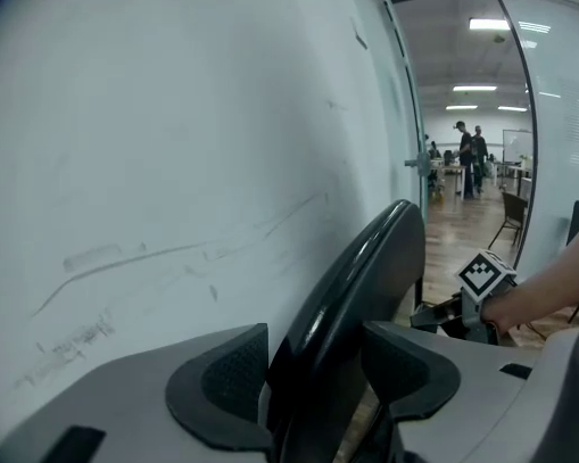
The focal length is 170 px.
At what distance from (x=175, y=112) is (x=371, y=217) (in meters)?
0.428

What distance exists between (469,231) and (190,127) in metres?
2.974

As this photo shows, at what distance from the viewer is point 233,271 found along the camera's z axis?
0.491 feet

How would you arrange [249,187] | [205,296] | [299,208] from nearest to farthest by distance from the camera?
[205,296]
[249,187]
[299,208]

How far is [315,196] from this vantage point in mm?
230

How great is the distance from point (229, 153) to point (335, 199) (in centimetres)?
18.0

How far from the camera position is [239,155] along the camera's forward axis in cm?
14.5

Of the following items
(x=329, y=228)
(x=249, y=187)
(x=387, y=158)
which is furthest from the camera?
(x=387, y=158)

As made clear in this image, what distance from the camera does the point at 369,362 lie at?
0.069m

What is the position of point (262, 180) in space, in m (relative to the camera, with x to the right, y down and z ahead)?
(-0.027, -0.050, 0.166)

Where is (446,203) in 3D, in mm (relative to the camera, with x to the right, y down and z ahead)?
(3301, -663, 2779)

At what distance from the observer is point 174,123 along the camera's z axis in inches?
4.08

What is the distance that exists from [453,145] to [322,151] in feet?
19.665

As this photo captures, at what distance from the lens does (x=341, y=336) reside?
74mm

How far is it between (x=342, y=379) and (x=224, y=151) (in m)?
0.182

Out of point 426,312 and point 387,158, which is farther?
point 387,158

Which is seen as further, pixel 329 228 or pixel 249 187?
pixel 329 228

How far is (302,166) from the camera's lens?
206 millimetres

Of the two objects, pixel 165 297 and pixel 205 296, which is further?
pixel 205 296

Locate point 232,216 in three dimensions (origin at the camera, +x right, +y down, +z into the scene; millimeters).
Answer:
(-49, -13, 147)

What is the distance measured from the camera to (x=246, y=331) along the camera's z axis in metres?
0.075

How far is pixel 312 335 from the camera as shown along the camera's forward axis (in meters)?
0.072

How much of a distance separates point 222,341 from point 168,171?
0.112m
